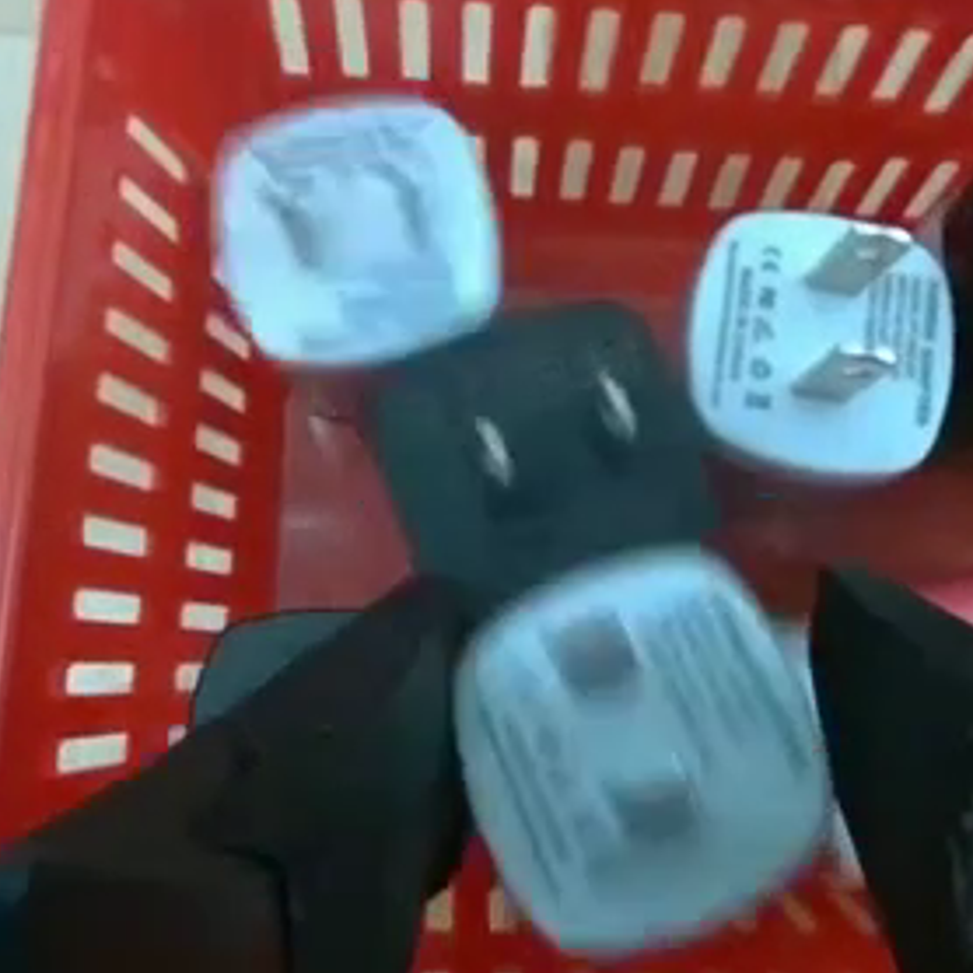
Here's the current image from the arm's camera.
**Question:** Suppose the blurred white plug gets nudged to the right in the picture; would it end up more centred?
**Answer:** no

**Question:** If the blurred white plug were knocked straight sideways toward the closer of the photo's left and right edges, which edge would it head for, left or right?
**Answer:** right

